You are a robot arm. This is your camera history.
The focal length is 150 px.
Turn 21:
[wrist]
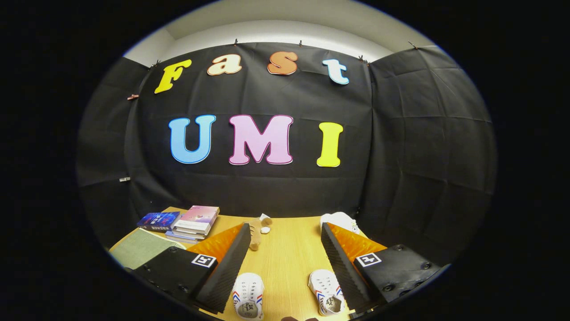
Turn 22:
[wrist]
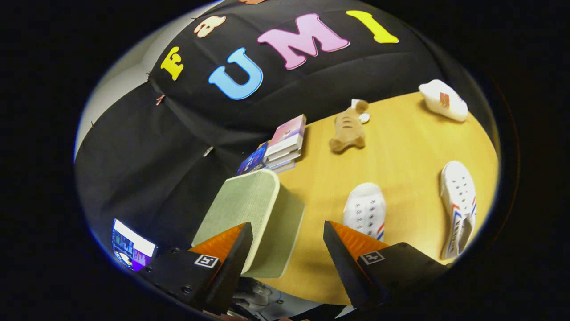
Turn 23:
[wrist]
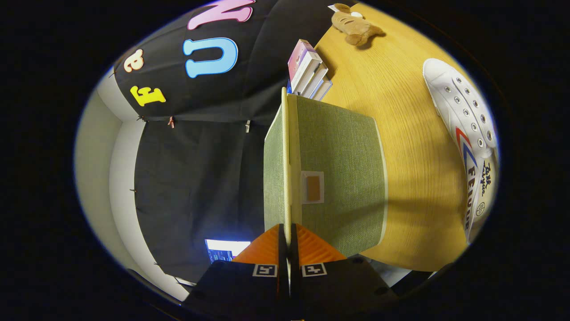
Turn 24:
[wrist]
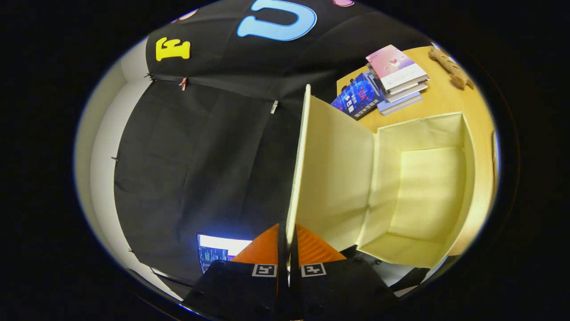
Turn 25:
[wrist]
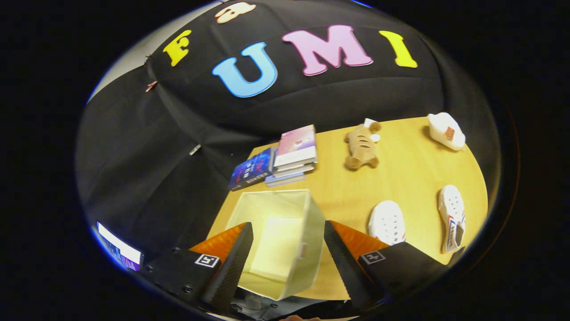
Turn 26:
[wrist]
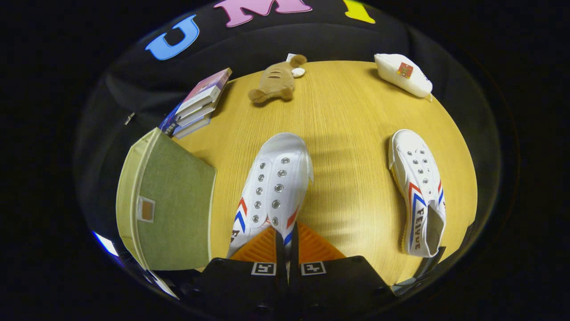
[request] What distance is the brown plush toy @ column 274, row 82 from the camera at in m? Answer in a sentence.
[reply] The range from the camera to the brown plush toy @ column 274, row 82 is 0.323 m.
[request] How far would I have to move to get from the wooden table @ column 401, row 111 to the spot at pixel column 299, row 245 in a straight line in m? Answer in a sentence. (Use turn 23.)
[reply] The direct distance between the wooden table @ column 401, row 111 and the spot at pixel column 299, row 245 works out to 0.268 m.
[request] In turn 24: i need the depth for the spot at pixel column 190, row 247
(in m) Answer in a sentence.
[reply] The spot at pixel column 190, row 247 is at a depth of 0.599 m.
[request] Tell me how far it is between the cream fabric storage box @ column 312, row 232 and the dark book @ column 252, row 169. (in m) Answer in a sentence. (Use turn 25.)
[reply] The actual distance between the cream fabric storage box @ column 312, row 232 and the dark book @ column 252, row 169 is close to 0.471 m.
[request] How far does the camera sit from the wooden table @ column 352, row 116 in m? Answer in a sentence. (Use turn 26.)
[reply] The wooden table @ column 352, row 116 is at a depth of 0.284 m.
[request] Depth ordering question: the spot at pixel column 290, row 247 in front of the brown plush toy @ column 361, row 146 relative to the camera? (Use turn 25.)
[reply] Yes
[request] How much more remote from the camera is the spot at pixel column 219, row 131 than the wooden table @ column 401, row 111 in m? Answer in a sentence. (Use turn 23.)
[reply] Subtracting the depth of the wooden table @ column 401, row 111 from that of the spot at pixel column 219, row 131 gives 0.856 m.
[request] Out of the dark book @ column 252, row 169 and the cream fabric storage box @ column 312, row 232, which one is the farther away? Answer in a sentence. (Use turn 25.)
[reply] Seen from the camera, of the dark book @ column 252, row 169 and the cream fabric storage box @ column 312, row 232 the further one is the dark book.
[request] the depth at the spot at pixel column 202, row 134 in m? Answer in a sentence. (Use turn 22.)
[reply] The picture puts the spot at pixel column 202, row 134 at a depth of 1.032 m.
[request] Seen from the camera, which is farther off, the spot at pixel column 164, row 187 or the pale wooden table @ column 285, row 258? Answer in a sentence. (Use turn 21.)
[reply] From the camera's viewpoint, the farther of the spot at pixel column 164, row 187 and the pale wooden table @ column 285, row 258 is the spot at pixel column 164, row 187.
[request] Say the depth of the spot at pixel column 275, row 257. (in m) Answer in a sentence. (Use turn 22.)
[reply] The camera sees the spot at pixel column 275, row 257 at a depth of 0.267 m.
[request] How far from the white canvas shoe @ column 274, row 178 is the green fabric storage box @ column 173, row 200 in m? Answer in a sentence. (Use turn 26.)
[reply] From the green fabric storage box @ column 173, row 200 to the white canvas shoe @ column 274, row 178 it is 0.186 m.
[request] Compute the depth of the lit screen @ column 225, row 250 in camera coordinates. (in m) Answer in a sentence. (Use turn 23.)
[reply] From the lens, the lit screen @ column 225, row 250 is about 0.747 m away.
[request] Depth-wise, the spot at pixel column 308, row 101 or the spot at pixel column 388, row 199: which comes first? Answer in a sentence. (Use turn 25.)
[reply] Between the spot at pixel column 308, row 101 and the spot at pixel column 388, row 199, the lens is nearest to the spot at pixel column 388, row 199.
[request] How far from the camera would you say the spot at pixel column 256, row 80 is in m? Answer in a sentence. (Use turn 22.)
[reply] The depth at the spot at pixel column 256, row 80 is 0.649 m.
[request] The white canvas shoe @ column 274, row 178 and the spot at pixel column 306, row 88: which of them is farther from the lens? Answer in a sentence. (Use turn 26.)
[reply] Out of the white canvas shoe @ column 274, row 178 and the spot at pixel column 306, row 88, the one further from the camera is the spot at pixel column 306, row 88.
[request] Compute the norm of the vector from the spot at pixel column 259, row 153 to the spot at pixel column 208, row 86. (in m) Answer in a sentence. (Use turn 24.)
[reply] The distance of the spot at pixel column 259, row 153 from the spot at pixel column 208, row 86 is about 0.673 m.
